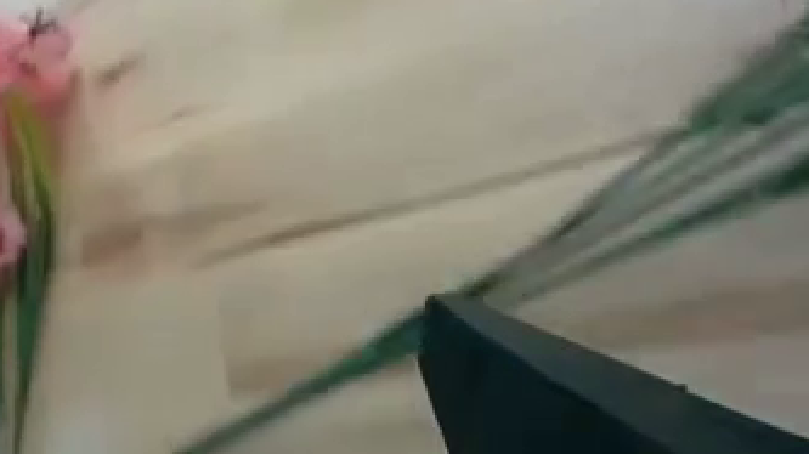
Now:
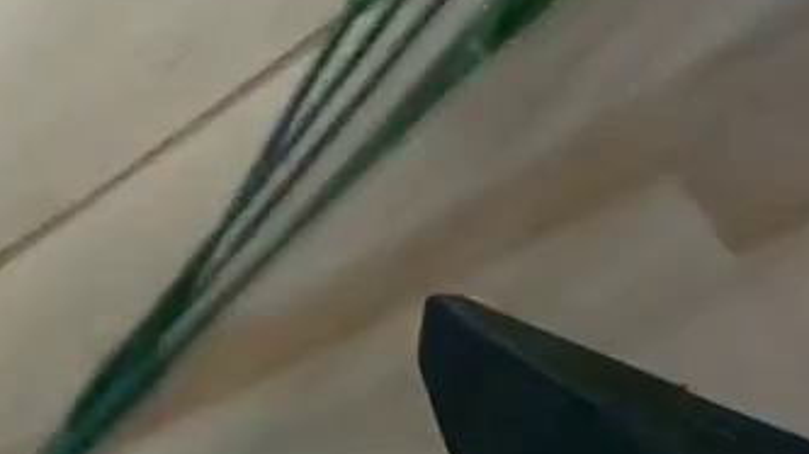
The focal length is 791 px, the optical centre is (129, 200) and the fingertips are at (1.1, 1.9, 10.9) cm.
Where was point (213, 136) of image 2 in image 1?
[540, 186]
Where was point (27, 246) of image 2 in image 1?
[365, 219]
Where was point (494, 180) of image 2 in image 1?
[744, 288]
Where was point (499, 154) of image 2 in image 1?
[757, 268]
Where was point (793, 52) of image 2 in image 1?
out of view
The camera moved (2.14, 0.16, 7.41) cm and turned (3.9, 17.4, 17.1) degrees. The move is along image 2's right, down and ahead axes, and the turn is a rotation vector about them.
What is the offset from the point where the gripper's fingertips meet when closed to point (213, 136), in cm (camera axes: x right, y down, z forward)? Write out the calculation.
Match in image 1: (540, 186)
Lens distortion: too large to triangulate
Depth by eye ≈ 14.1 cm
Right of the camera = (x - centre x) × depth / focal length = (213 - 129) × 14.1 / 791 = 1.5 cm
Down from the camera = (y - centre y) × depth / focal length = (136 - 200) × 14.1 / 791 = -1.1 cm
Offset = (right, down, depth) - fingertips = (1.5, -1.1, 14.1) - (1.1, 1.9, 10.9) = (0.4, -3.0, 3.2) cm
Between the fingers? no
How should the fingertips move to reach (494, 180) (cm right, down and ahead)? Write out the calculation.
Match in image 1: (744, 288)
Lens distortion: too large to triangulate
Depth by eye ≈ 11.7 cm
Right of the camera = (x - centre x) × depth / focal length = (494 - 129) × 11.7 / 791 = 5.4 cm
Down from the camera = (y - centre y) × depth / focal length = (180 - 200) × 11.7 / 791 = -0.3 cm
Offset = (right, down, depth) - fingertips = (5.4, -0.3, 11.7) - (1.1, 1.9, 10.9) = (4.3, -2.2, 0.8) cm
Between the fingers? maybe
